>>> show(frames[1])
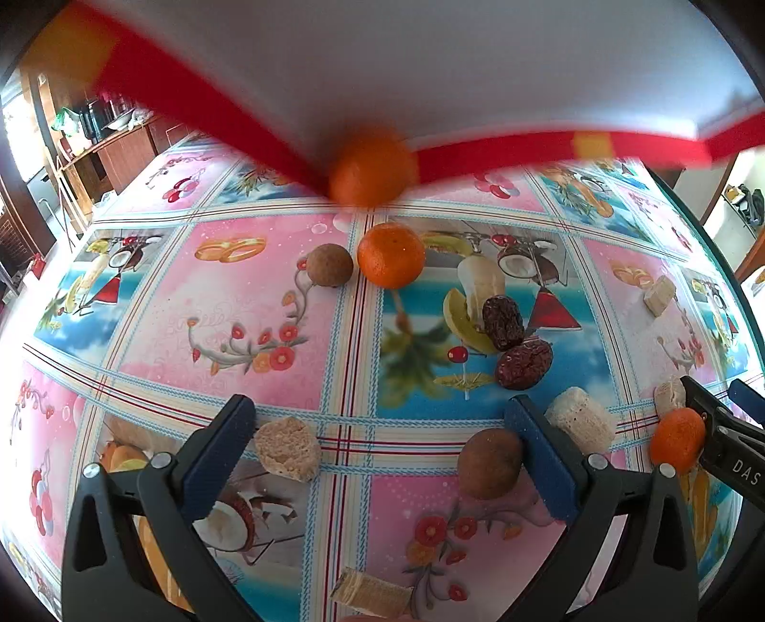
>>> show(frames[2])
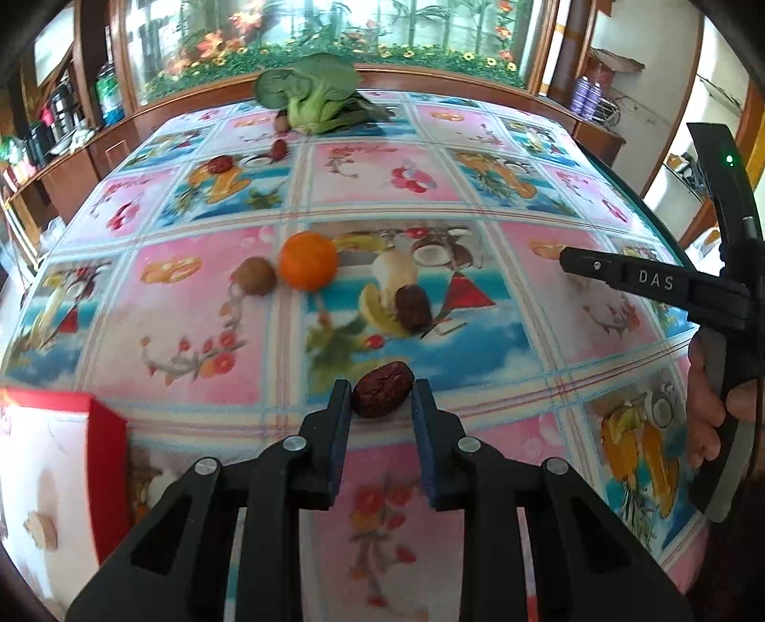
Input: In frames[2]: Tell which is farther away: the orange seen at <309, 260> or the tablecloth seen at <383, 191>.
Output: the tablecloth
